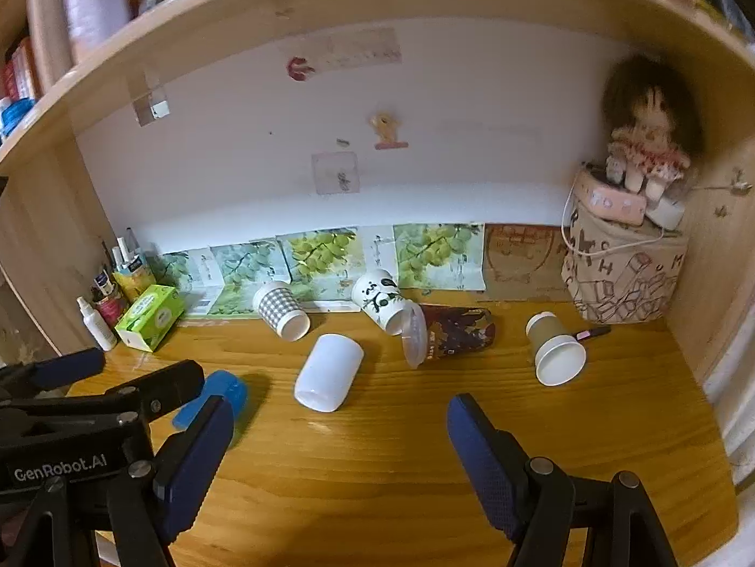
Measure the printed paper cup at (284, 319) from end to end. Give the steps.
Actual span ≈ 10.1 cm
Edges: (263, 285), (297, 339)
Apparent span = √((297 − 263)² + (339 − 285)²) = 64 px
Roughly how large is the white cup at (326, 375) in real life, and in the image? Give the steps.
Actual span ≈ 9.9 cm
Edges: (312, 408), (344, 336)
Apparent span = √((344 − 312)² + (408 − 336)²) = 79 px
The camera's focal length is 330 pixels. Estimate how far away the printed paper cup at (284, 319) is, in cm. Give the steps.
Depth = focal length × actual span / apparent span = 330 × 10.1 / 64 = 52.1 cm
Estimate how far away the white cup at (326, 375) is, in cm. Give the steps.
Depth = focal length × actual span / apparent span = 330 × 9.9 / 79 = 41.4 cm
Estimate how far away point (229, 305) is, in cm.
62.6
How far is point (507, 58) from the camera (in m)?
0.32
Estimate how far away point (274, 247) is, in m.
0.60
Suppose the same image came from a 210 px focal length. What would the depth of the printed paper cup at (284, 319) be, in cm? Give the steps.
Depth = focal length × actual span / apparent span = 210 × 10.1 / 64 = 33.1 cm
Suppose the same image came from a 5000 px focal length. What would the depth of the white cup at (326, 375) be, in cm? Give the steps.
Depth = focal length × actual span / apparent span = 5000 × 9.9 / 79 = 626.6 cm
